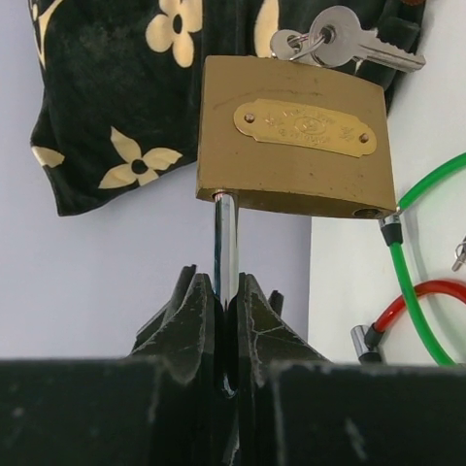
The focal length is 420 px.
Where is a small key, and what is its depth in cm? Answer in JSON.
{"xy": [339, 50], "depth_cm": 15.3}
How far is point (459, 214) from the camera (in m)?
0.367
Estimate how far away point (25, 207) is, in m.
0.750
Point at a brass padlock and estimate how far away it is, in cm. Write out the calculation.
Position in the image: (293, 145)
Edges: (200, 130), (388, 144)
Size in the image = sqrt((388 - 200)**2 + (144 - 130)**2) = 189 px
Real size ~ 6.4 cm
Depth = focal length * real size / size in the image = 420 * 6.4 / 189 = 14.2 cm
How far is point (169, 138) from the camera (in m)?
0.699
